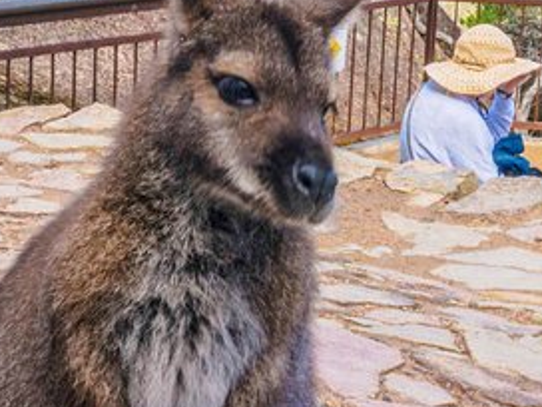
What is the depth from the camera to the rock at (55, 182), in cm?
713.3
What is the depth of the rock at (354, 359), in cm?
446.5
